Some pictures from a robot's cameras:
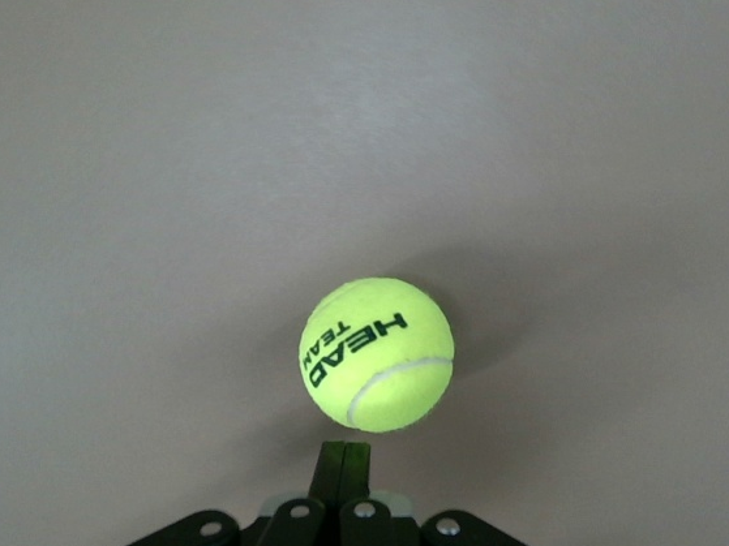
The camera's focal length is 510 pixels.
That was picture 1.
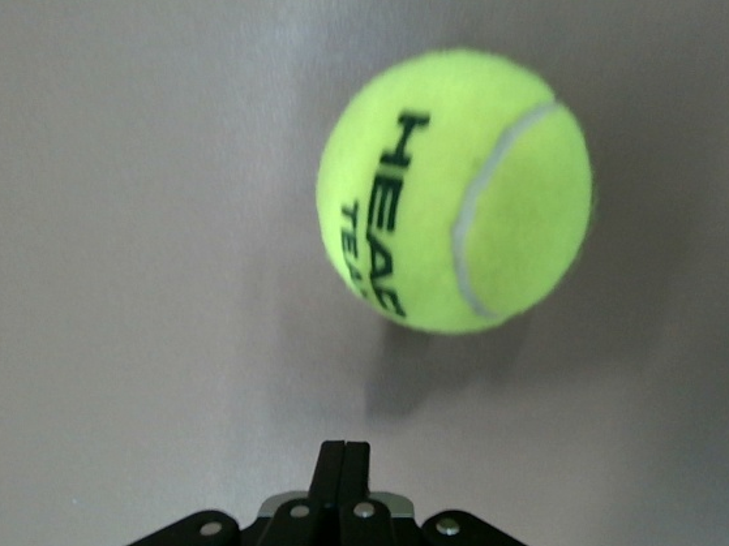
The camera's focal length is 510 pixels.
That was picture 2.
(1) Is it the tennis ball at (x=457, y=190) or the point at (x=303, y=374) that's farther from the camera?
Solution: point at (x=303, y=374)
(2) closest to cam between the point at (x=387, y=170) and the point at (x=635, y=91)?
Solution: point at (x=387, y=170)
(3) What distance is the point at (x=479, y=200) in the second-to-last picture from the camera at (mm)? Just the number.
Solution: 226
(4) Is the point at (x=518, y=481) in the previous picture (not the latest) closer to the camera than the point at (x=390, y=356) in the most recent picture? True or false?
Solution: False
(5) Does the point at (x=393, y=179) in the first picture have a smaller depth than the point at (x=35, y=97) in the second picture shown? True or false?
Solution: False
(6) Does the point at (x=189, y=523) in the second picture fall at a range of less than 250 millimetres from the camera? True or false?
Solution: True
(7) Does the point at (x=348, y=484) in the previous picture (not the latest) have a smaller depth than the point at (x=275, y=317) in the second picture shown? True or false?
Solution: True
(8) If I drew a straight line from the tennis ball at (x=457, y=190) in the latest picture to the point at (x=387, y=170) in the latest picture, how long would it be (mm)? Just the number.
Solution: 16
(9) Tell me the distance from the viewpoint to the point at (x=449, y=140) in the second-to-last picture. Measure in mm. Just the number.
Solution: 220
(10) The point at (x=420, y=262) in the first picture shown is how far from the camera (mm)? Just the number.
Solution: 236
